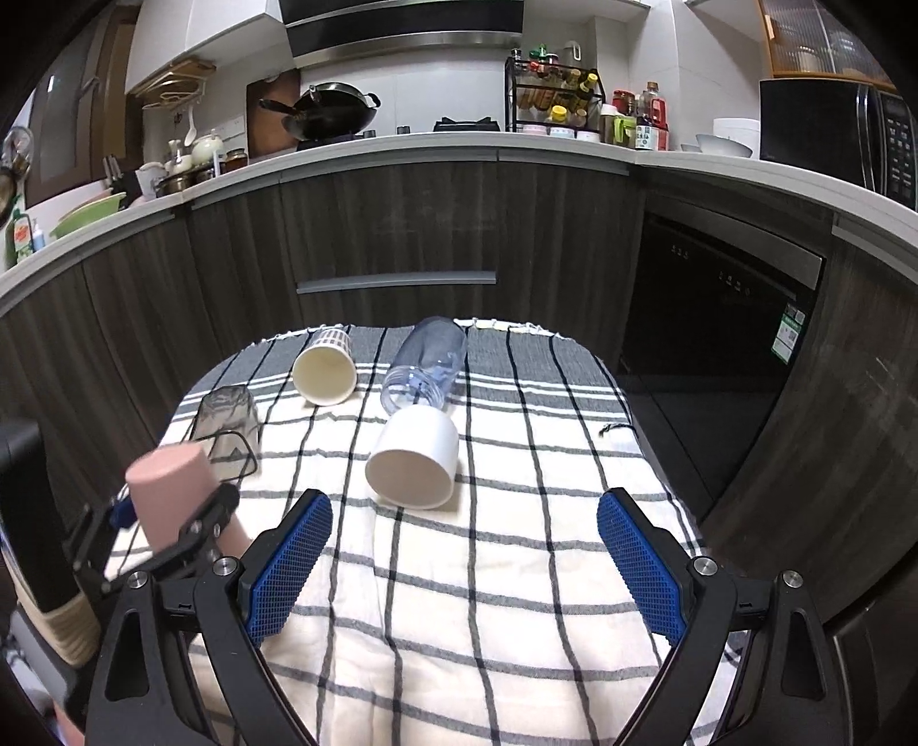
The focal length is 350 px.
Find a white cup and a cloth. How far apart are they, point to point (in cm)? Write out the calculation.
White cup: at (412, 462), depth: about 24.5 cm
Cloth: at (486, 617), depth: about 19.8 cm
Difference across the image: about 11.1 cm
Depth difference = 24.5 - 19.8 = 4.7 cm
Distance = sqrt(difference across the image^2 + depth difference^2) = sqrt(11.1^2 + 4.7^2) = 12.1 cm
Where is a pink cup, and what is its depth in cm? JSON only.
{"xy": [170, 482], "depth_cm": 13.7}
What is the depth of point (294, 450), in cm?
32.8
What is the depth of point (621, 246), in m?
0.870
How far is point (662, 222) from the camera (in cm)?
69.9
